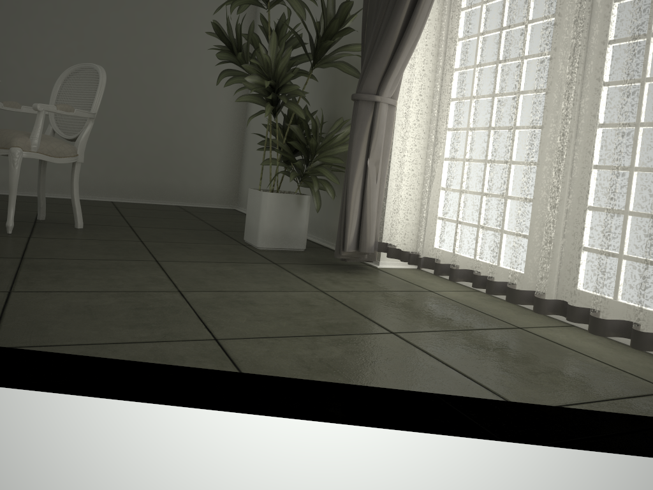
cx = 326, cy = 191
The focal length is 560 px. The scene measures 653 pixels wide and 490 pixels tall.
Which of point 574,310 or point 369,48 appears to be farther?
point 369,48

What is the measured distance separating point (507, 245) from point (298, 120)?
6.38 feet

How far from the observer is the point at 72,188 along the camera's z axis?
3.51 meters

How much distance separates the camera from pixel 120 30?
5351 millimetres

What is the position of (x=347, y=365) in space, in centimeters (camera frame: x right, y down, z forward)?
(6, 49, 157)

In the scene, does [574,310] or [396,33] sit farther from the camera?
[396,33]

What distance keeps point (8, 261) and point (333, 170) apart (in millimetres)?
1900

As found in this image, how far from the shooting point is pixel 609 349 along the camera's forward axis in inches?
79.2

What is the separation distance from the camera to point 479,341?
6.41 ft

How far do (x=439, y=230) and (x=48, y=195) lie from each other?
404 centimetres

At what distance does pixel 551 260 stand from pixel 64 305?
168 centimetres

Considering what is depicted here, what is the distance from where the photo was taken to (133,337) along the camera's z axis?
1620mm

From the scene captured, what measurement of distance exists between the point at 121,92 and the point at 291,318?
4.13 m

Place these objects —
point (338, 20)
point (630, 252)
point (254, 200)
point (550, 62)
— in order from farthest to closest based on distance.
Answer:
point (254, 200), point (338, 20), point (550, 62), point (630, 252)

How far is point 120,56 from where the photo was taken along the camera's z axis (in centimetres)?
537

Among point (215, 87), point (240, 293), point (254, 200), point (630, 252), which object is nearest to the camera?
point (630, 252)

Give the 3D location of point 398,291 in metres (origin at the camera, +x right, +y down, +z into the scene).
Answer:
(0.34, 0.47, 2.64)

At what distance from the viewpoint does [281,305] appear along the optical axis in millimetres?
2161

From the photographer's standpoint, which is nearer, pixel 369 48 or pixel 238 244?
pixel 369 48

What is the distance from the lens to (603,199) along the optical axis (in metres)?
1.92

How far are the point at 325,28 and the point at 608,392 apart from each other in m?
2.35

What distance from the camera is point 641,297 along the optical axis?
1687 mm

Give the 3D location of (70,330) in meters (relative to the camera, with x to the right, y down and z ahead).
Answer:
(-0.74, 0.40, 1.63)
